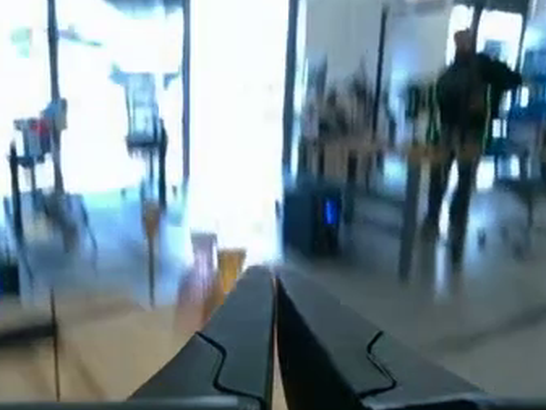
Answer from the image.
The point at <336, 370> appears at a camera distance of 0.07 meters.
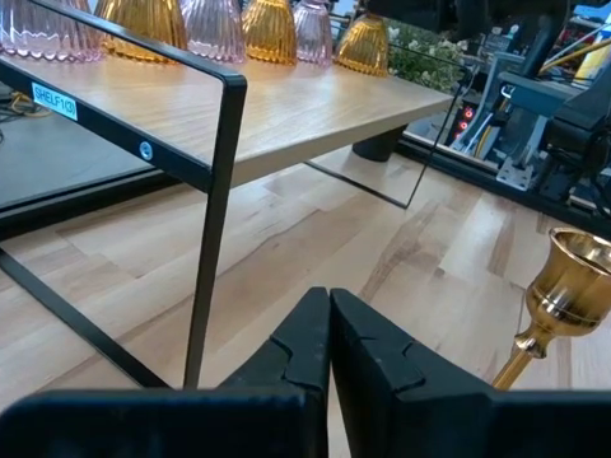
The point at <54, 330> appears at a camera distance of 0.22 meters.
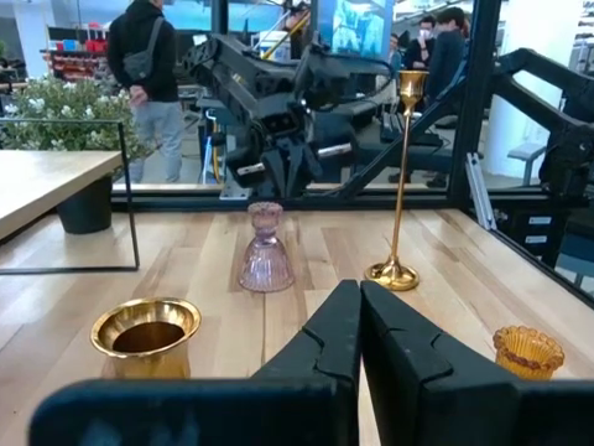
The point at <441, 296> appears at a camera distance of 0.45 meters.
